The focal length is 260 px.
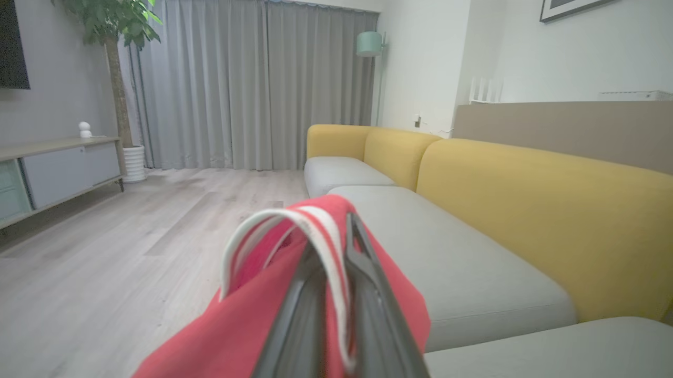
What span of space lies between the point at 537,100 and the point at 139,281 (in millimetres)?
2328

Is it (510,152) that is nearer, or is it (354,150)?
(510,152)

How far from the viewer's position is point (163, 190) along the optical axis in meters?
2.48

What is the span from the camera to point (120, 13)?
2.12m

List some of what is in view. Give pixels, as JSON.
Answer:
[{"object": "garment", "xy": [252, 325]}]

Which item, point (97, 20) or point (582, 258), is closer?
point (582, 258)

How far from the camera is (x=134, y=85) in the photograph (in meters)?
3.01

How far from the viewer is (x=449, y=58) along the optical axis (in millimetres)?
1854

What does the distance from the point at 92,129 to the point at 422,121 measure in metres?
3.12

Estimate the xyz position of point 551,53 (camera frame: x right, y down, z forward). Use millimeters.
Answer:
(1200, -833, 1381)

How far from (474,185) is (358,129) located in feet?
5.97

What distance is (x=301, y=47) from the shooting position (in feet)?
10.67

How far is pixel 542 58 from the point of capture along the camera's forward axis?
4.696ft

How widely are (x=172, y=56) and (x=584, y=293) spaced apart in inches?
160.62

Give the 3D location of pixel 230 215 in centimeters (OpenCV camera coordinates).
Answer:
(-81.4, 11.0, 195.9)

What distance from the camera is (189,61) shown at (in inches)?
120.61

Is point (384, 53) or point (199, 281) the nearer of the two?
point (199, 281)

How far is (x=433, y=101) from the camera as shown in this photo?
6.766ft
